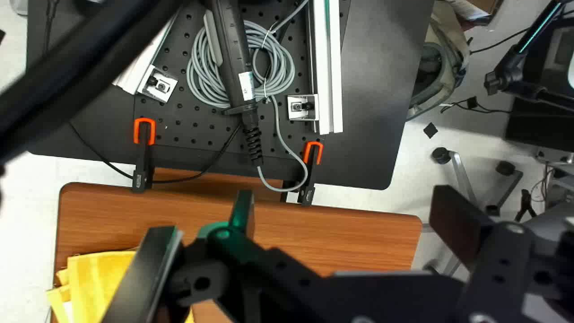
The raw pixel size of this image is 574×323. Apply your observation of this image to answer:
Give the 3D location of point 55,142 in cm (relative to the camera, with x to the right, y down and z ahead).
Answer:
(-32.7, -2.9, 46.2)

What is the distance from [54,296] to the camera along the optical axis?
0.462 m

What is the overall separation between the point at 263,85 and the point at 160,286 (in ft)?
1.367

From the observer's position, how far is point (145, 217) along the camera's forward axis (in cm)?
48.0

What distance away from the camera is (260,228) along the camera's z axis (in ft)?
1.722

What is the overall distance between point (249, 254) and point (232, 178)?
454mm

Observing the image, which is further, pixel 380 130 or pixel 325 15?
pixel 380 130

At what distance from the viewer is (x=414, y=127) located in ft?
4.520

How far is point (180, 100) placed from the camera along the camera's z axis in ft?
1.544

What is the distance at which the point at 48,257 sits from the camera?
1.159 m

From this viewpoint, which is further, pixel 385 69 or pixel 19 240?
pixel 19 240

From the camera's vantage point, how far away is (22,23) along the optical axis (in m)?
1.006

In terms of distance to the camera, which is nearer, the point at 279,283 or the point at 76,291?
the point at 279,283

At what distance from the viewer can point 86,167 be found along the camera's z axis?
1.114 metres

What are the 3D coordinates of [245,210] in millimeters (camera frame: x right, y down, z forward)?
(-18, 19, 134)

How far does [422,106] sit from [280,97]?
24.94 inches

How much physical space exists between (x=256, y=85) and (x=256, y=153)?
0.337ft
